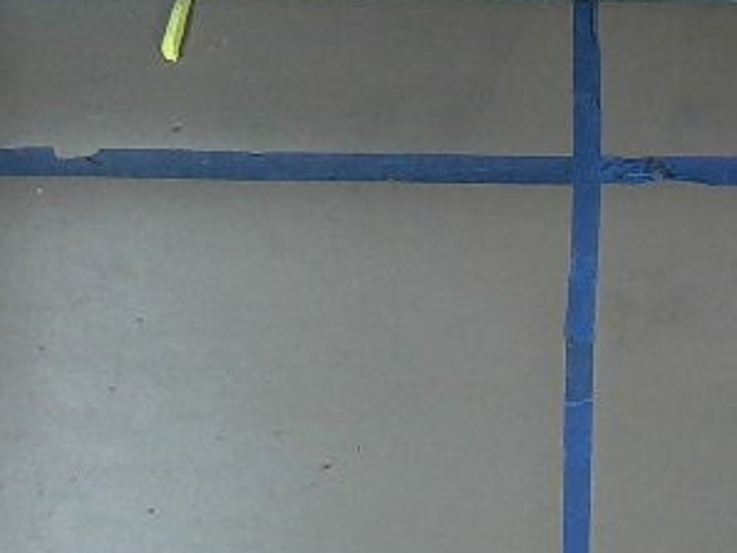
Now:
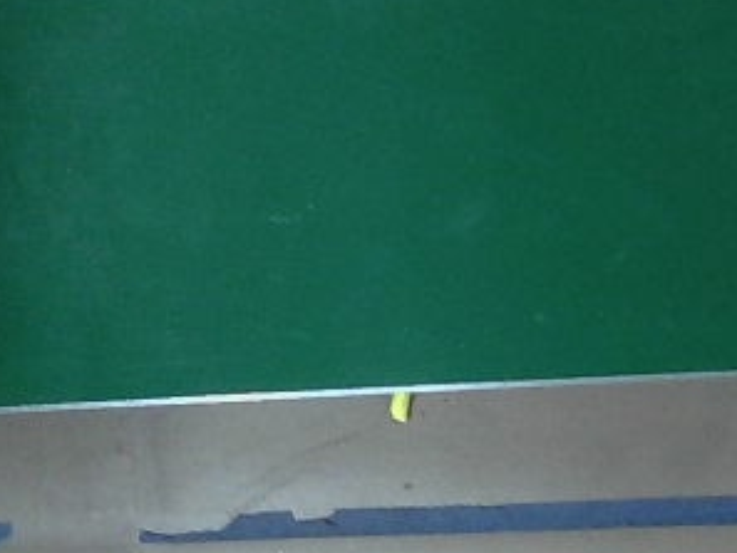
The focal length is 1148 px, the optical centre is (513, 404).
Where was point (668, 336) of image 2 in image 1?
out of view
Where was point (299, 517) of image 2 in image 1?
[60, 154]
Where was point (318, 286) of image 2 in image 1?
out of view
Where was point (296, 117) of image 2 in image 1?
out of view
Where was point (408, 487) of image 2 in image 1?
[175, 128]
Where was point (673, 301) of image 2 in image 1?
out of view
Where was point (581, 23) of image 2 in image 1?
out of view
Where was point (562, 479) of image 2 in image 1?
[330, 129]
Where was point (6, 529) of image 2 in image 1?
out of view
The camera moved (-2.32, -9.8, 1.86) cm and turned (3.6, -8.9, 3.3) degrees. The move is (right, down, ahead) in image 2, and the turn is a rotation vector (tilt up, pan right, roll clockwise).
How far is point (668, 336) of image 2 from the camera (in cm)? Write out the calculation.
Same point in image 1: out of view, so can't triangulate
Estimated depth ≈ 32.7 cm
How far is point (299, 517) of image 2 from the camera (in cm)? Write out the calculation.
Same point in image 1: (60, 154)
Lens distortion: small
Without the rotation = (60, 154) rotated by (-3.6, 8.9, -3.3) degrees = (249, 259)
Shift in y = 259 - 517 = -258 px
Pixels from centre = 259 - 404 = -145 px
Depth = (focal length * move down - pixels from centre * move ahead) / shift = (1148 * (-9.8) - (-145) * 1.86) / (-258) = (-11250.4 - (-269.7)) / (-258) = -10980.7 / (-258) = 42.6 cm
